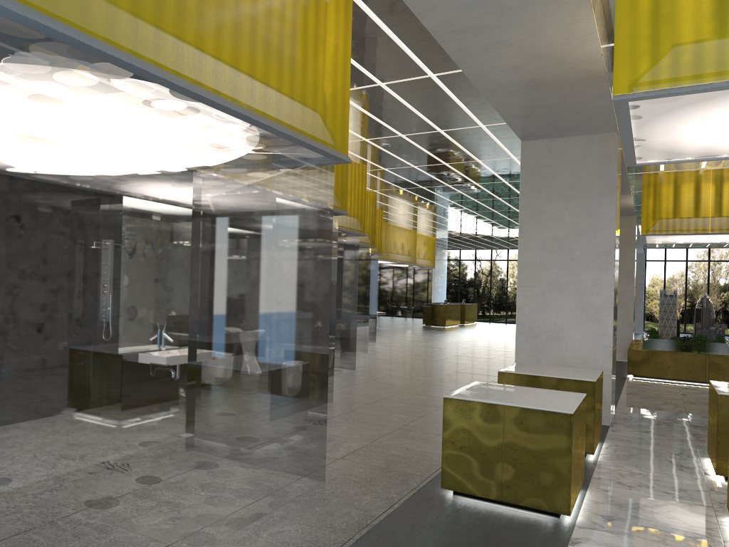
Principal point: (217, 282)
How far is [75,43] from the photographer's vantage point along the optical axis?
3921mm

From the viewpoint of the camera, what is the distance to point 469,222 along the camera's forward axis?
30829 millimetres

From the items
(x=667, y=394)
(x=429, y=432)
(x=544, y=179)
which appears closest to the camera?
(x=429, y=432)

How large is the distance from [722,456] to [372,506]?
4964 mm

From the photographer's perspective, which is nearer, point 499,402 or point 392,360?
point 499,402

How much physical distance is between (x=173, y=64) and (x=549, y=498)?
566 centimetres

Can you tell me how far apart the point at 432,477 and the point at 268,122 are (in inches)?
193

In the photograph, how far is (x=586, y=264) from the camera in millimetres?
11337

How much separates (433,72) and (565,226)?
4225mm

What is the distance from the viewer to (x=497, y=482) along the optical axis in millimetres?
6577

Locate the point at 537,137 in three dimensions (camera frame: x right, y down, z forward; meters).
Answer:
(6.18, -2.79, 11.70)

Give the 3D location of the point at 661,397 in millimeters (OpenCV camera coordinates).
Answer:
(10541, 2727, 14411)

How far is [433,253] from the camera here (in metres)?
39.9

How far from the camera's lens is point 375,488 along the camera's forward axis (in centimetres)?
712

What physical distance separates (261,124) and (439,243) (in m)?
42.0

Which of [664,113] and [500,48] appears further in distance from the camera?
[500,48]

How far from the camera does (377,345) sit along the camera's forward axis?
84.1 feet

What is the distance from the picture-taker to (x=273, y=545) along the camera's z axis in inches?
215

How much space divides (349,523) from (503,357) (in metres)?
18.9

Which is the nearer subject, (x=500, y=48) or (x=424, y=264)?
(x=500, y=48)

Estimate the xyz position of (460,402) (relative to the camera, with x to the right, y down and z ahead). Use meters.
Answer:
(2.73, 1.34, 6.82)

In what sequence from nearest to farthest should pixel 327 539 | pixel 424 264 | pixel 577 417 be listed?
1. pixel 327 539
2. pixel 577 417
3. pixel 424 264

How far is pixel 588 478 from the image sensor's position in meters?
7.83
